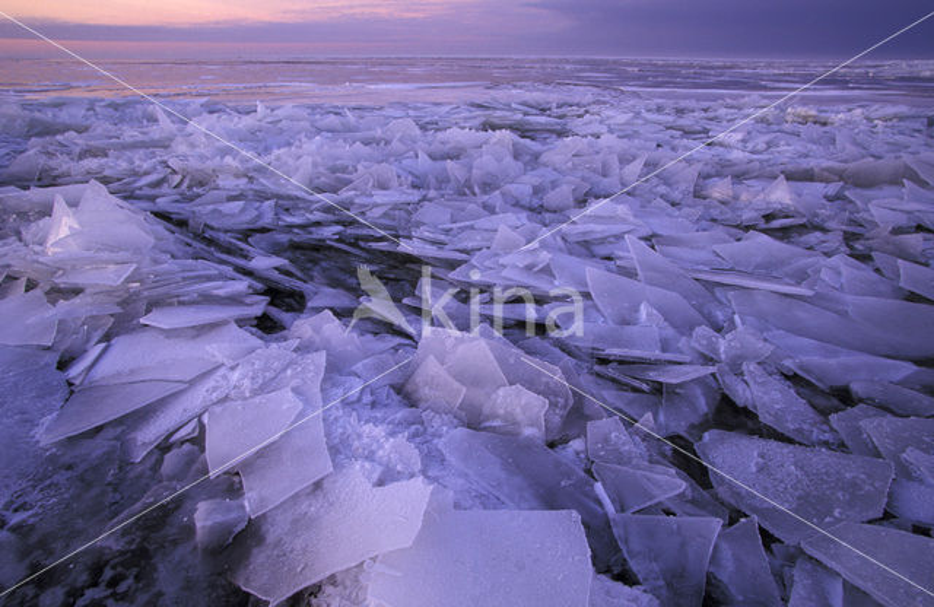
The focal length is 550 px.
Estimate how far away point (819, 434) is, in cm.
152.2
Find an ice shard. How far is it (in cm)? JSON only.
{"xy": [327, 533], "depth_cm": 111.8}
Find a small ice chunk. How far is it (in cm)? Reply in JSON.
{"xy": [794, 482], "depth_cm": 133.0}
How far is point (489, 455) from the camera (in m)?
1.351
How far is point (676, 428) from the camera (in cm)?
155.8
